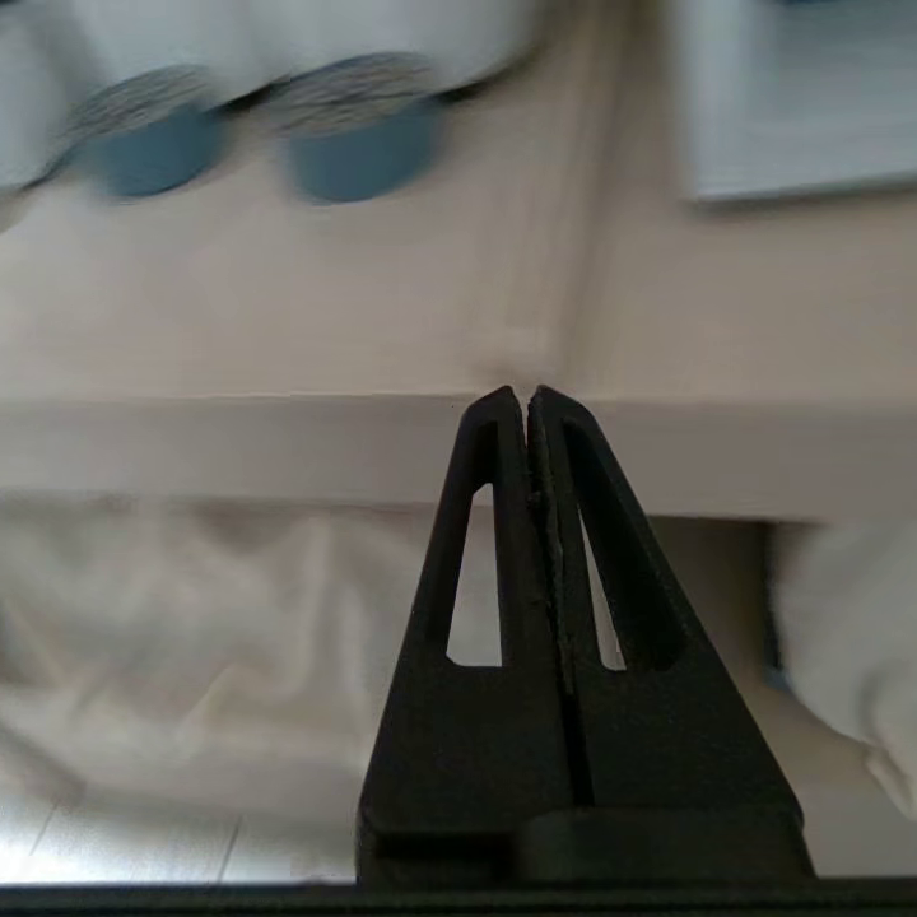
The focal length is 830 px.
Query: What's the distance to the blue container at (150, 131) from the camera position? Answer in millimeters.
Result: 611
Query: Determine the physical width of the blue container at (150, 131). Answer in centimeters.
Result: 10.8
